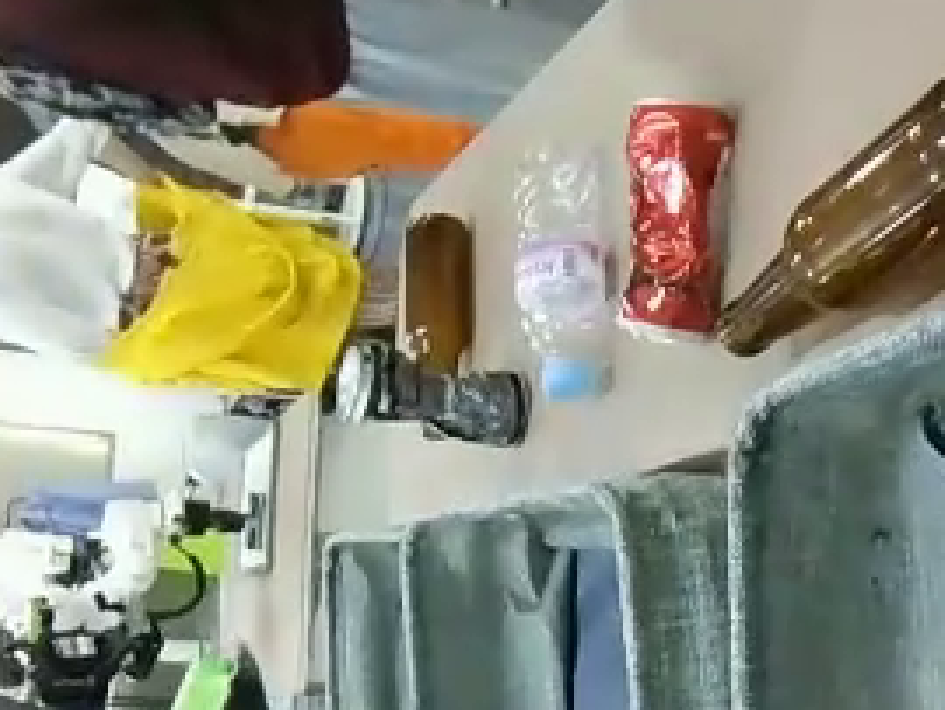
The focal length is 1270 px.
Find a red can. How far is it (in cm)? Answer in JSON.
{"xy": [680, 141], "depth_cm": 64.8}
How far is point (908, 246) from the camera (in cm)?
46.1
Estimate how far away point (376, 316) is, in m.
2.78
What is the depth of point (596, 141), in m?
0.85
